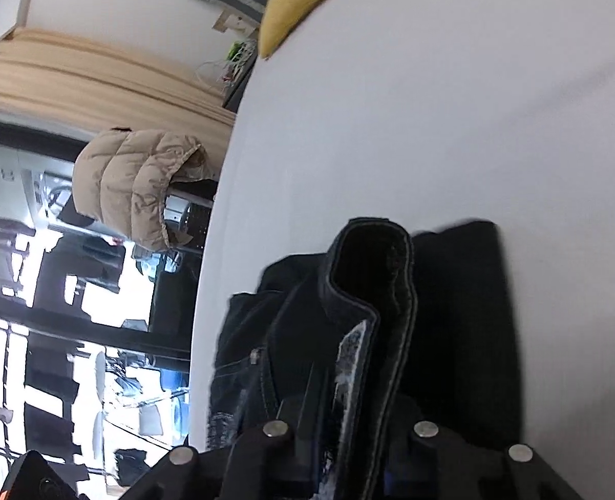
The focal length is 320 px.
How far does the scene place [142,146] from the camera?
1290 millimetres

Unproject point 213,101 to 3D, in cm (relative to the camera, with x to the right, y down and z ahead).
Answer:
(-61.7, -95.2, 180.2)

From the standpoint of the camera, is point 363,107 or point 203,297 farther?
point 203,297

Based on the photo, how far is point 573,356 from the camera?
88 millimetres

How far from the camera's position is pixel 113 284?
2.509 m

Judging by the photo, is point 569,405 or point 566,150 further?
point 566,150

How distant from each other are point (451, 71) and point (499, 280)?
169 mm

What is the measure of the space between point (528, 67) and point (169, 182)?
144.3cm

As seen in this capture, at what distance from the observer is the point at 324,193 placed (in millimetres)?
291

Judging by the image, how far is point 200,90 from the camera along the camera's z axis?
1792mm

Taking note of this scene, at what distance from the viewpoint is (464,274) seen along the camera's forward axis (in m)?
0.138

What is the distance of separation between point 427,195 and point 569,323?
11.3 centimetres

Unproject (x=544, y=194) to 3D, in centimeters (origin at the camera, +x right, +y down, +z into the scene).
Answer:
(11.1, -3.1, 11.8)

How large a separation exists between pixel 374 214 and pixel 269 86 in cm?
57.5

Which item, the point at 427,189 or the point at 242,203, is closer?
the point at 427,189

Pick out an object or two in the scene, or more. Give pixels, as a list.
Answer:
- pants (459, 300)

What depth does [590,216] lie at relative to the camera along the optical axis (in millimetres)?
96

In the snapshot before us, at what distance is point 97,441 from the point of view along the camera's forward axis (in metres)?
1.812
